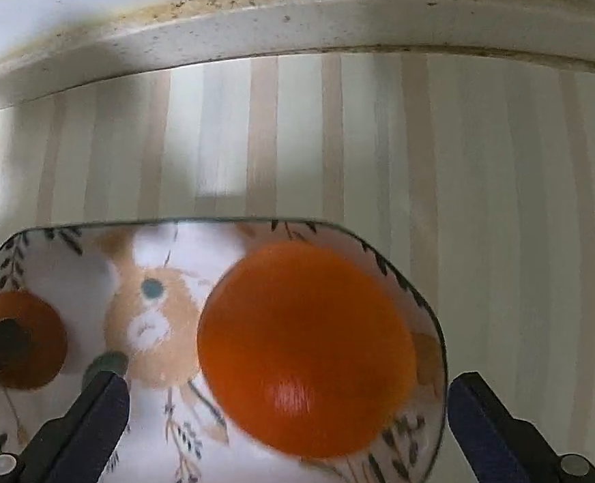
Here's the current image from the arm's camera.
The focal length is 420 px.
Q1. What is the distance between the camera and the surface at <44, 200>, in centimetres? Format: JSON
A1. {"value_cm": 23.4}

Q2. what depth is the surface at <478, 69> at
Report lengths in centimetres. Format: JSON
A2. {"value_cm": 20.3}

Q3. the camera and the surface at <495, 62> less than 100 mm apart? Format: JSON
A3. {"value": false}

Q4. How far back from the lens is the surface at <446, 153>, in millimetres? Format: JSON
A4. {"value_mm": 202}

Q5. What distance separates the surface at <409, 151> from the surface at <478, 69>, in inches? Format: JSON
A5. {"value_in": 2.6}

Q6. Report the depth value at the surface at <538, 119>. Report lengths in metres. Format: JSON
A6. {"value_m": 0.196}

